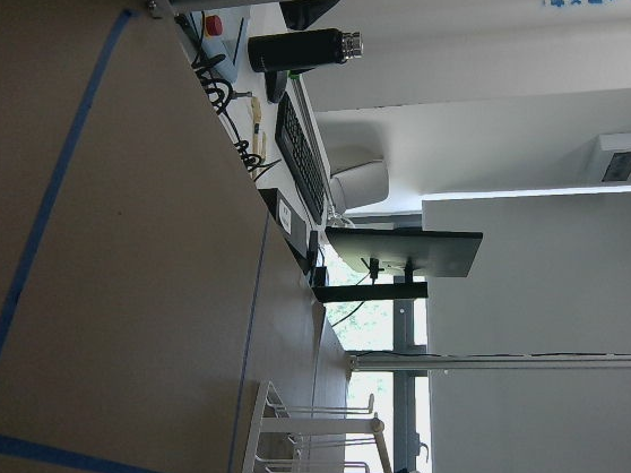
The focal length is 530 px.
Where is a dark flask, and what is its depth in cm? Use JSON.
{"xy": [304, 50], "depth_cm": 104.1}
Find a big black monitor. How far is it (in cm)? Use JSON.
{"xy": [407, 252], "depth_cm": 116.6}
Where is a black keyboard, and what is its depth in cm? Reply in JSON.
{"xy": [299, 157], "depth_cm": 135.2}
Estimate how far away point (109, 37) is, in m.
0.423
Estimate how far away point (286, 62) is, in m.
1.059
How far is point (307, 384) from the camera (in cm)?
101.2
